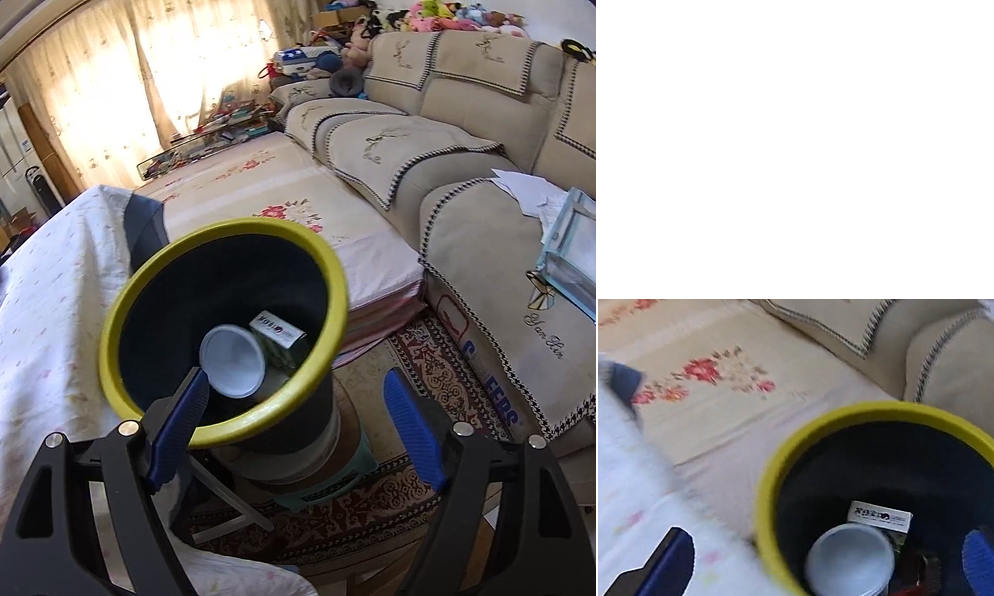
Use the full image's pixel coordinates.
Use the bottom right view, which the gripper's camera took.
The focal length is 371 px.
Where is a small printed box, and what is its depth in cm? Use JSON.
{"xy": [879, 519], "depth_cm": 41.6}
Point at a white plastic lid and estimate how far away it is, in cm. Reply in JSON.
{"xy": [849, 570], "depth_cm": 37.7}
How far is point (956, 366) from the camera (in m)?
0.814
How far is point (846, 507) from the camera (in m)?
0.421
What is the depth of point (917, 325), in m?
0.921
